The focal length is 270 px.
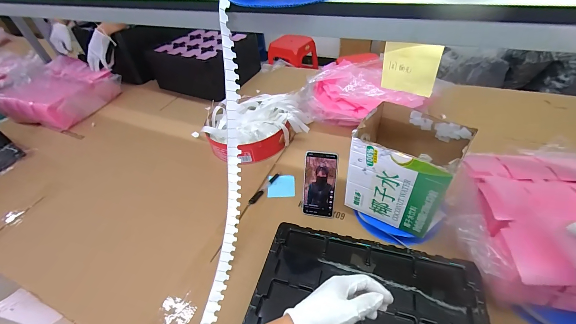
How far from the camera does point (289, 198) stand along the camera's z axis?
733 millimetres

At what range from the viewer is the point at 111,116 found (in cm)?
107.6

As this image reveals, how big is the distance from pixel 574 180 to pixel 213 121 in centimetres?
92.7

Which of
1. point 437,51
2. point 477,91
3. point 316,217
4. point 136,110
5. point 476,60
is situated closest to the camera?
point 437,51

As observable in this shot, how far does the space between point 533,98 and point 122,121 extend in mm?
1562

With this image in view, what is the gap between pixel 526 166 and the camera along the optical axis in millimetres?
554

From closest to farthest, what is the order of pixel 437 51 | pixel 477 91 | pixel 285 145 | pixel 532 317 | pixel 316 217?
1. pixel 437 51
2. pixel 532 317
3. pixel 316 217
4. pixel 285 145
5. pixel 477 91

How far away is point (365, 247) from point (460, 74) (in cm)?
206.3

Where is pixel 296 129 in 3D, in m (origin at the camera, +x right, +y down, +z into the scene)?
(0.030, -0.108, 0.879)

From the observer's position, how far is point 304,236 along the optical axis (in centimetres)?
54.3

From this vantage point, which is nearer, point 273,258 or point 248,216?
point 273,258

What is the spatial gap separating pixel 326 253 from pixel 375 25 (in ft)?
7.894

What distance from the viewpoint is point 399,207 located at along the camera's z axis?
553 millimetres

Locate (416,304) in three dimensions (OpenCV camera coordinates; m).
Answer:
(0.217, 0.241, 0.451)

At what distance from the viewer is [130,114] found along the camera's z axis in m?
1.122

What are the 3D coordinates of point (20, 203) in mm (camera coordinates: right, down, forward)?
(-765, 120, 762)

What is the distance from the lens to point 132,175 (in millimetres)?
1174

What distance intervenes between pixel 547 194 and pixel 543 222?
0.091 meters

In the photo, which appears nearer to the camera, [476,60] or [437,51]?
[437,51]

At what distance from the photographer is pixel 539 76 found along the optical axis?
1930mm

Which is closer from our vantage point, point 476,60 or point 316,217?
point 316,217

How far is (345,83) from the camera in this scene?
96.6 centimetres

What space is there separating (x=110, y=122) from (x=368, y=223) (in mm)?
1062
